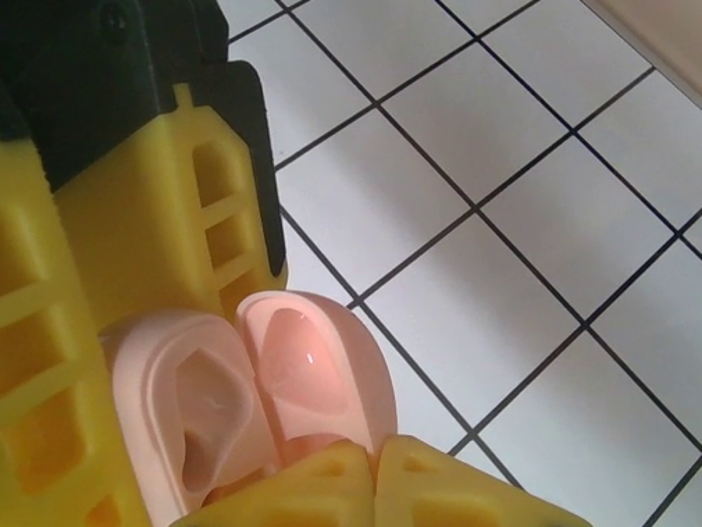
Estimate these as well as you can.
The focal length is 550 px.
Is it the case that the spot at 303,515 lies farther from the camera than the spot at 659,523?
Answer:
no
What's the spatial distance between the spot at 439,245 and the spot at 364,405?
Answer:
0.269 m
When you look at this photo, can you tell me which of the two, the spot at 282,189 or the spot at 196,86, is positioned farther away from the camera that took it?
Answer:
the spot at 282,189
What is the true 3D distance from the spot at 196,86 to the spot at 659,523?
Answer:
0.336 m
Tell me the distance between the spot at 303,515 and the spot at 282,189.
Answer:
0.291 m
